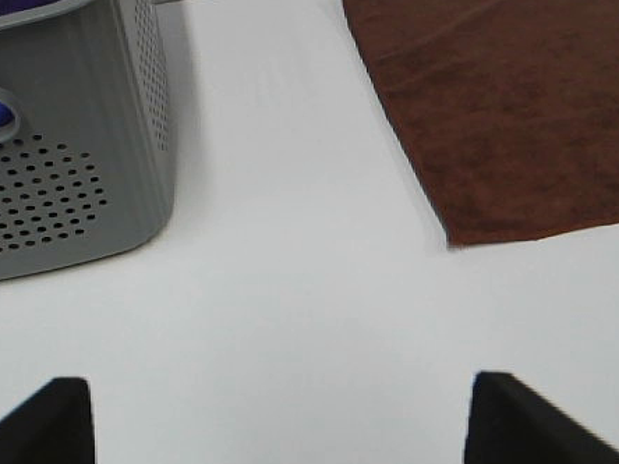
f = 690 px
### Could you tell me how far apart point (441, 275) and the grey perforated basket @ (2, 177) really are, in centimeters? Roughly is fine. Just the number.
27

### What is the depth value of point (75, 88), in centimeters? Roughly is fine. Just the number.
36

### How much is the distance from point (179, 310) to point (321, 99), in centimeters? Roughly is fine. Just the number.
23

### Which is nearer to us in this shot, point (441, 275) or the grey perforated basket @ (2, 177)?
grey perforated basket @ (2, 177)

